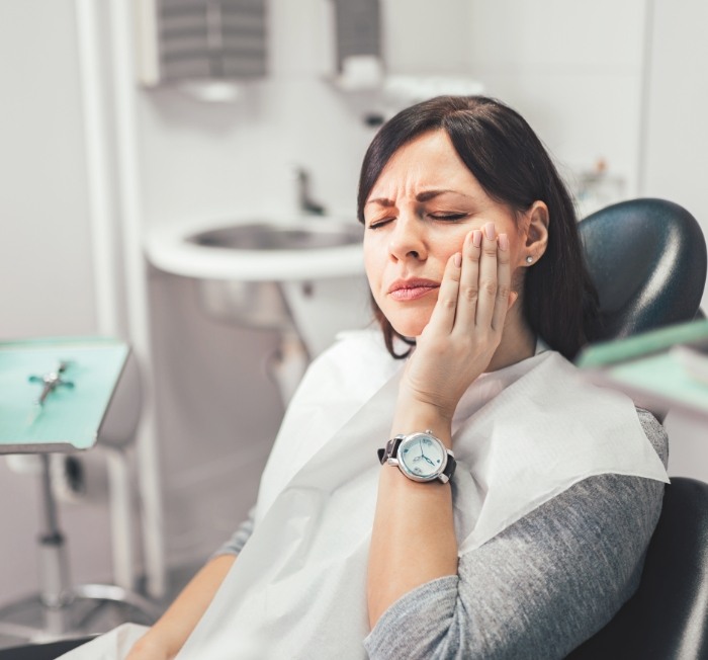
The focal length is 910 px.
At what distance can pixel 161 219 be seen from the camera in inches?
93.7

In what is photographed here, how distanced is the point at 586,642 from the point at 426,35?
204 centimetres

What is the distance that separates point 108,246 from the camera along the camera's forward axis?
2268 mm

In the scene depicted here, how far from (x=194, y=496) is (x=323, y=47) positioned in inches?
52.7

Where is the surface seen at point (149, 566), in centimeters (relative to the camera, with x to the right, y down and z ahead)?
(-56, 65, 250)

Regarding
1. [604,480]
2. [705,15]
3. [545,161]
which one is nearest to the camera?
[604,480]

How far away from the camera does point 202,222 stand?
2.40m

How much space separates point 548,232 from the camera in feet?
3.92

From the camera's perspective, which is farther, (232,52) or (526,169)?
(232,52)

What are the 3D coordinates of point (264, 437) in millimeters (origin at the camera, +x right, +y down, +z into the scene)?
(-278, 334, 2830)

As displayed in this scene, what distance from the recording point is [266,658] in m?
1.11

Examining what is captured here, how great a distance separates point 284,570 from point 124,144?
1.42m

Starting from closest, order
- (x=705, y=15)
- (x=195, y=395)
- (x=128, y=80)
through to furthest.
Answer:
(x=705, y=15) → (x=128, y=80) → (x=195, y=395)

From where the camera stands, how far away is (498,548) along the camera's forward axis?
98 centimetres

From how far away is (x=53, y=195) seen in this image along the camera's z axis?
2.25 m

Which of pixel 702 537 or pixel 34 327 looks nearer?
pixel 702 537

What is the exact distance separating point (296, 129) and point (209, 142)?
0.26 metres

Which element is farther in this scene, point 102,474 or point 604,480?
point 102,474

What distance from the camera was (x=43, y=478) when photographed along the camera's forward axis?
1.94 m

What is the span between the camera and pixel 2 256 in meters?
2.20

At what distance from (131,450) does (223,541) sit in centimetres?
49

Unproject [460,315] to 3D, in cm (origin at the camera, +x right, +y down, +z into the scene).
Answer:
(13, -2, 107)

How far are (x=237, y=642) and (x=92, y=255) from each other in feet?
4.75
